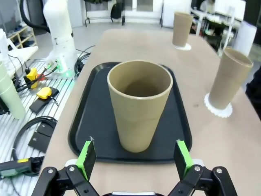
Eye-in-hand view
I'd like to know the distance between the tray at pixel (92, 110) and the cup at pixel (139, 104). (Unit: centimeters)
About 22.2 centimetres.
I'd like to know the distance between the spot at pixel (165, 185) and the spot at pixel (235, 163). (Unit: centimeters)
About 17.6 centimetres.
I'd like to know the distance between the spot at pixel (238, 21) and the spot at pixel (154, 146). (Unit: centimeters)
About 348.5 centimetres.
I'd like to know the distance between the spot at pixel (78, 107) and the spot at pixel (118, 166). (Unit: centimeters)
About 17.1 centimetres.
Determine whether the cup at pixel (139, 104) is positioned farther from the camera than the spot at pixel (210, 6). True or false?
False.
